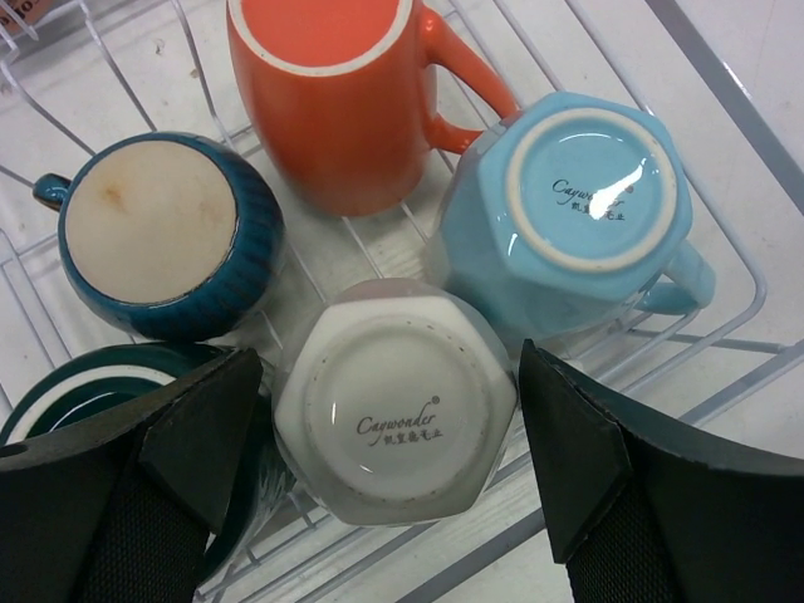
Q1. To place a cup beside the light blue cup located at (x=578, y=214) on the side away from the dark green cup located at (x=76, y=390), should it go right or left of the light blue cup located at (x=578, y=214) in the image?
(A) right
(B) left
A1. A

Q2. If air were blown at the dark green cup located at (x=76, y=390) from the outside inward toward the photo's middle, which way would the dark green cup located at (x=76, y=390) be pushed, left or right?
(A) right
(B) left
A2. A

Q3. To find the light blue cup located at (x=578, y=214) in the image after spotting the cream-white cup located at (x=396, y=421), should I look left or right?
(A) left
(B) right
A3. B

Q4. If an object at the centre and the dish rack located at (x=741, y=258) were listed from right to left, would the dish rack located at (x=741, y=258) be listed after or before the centre object?
(A) after
(B) before
A4. B

Q5. Turning the photo upside down by flipping it top to bottom, on which side would the navy cup located at (x=157, y=233) appear, left or right?
(A) left
(B) right
A5. A

